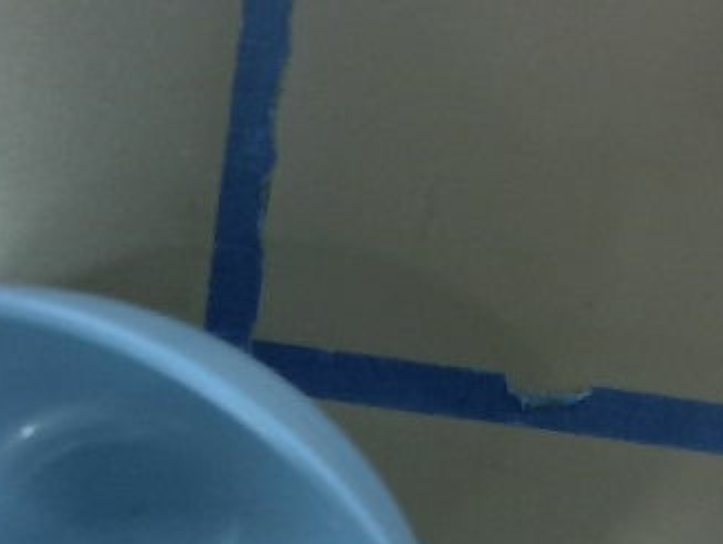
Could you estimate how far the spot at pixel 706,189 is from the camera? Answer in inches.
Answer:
7.6
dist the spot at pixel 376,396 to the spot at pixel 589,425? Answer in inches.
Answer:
1.7
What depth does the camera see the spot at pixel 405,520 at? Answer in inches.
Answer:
7.6
